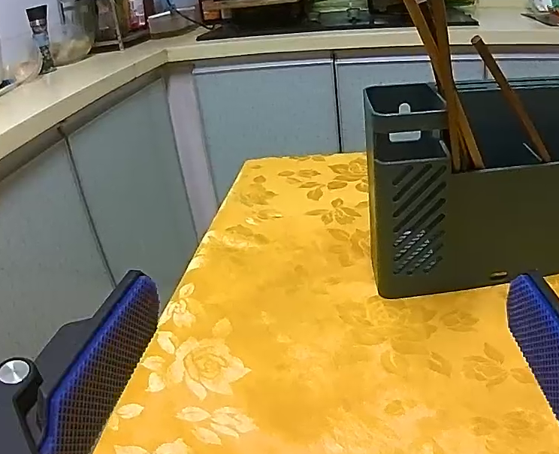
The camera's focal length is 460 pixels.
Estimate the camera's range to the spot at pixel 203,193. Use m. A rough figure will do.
about 1.33 metres

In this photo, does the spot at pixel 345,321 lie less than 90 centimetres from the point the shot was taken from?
yes

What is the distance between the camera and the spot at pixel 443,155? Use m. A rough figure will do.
about 0.32 metres

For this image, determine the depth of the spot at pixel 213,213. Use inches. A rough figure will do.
about 54 inches

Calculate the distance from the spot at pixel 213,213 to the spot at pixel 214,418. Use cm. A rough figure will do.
about 108 centimetres

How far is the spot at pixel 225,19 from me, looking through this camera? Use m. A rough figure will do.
about 1.43 metres

